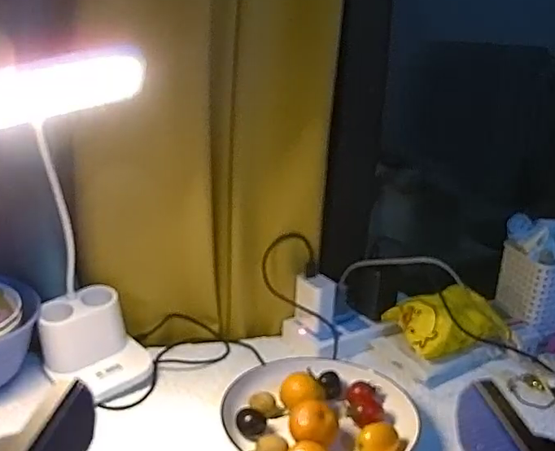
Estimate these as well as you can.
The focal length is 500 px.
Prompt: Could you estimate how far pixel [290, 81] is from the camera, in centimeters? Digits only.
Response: 47.4

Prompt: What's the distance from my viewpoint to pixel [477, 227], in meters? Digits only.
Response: 0.790

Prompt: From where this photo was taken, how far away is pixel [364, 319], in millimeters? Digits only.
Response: 593

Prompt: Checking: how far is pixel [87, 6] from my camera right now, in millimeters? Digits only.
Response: 399

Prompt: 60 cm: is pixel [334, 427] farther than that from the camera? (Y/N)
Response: N

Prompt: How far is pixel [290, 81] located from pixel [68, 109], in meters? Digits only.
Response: 0.226

